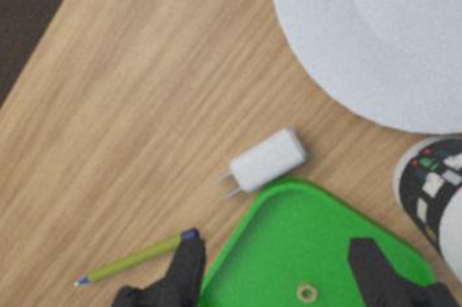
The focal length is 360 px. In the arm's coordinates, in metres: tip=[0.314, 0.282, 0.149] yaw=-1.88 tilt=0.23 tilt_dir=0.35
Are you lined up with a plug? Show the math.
Plug: at (266, 161)
Going straight down, the gripper lands at: (288, 190)
Gap right in the image: about -0.014 m
Gap up in the image: about 0.023 m
Image right, in the arm's axes = (cos(yaw), sin(yaw)) = (cos(-1.88), sin(-1.88)) = (-0.304, -0.953)
Image up, in the arm's axes = (-sin(yaw), cos(yaw)) = (0.953, -0.304)
Move = gap right * image right + gap up * image up = -0.014 * (-0.304, -0.953) + 0.023 * (0.953, -0.304) = (0.026, 0.006) m
Target = tip + move = (0.314, 0.282) + (0.026, 0.006) = (0.340, 0.288) m
Length of the move = sqrt(0.026^2 + 0.006^2) = 0.027 m
Lined up (within 0.02 m)? 0.027 >= 0.02, so no
